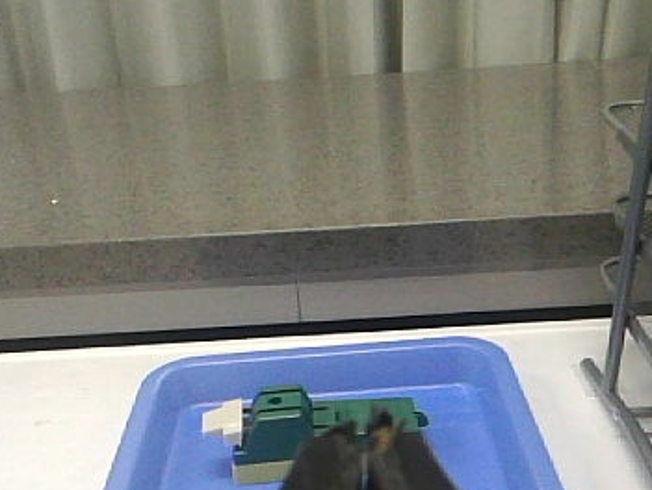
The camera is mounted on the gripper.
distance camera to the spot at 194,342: 78 cm
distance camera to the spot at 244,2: 122 cm
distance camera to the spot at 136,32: 126 cm
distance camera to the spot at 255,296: 76 cm
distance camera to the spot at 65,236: 76 cm
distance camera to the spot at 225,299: 76 cm
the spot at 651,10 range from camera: 123 cm
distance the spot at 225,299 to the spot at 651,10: 79 cm
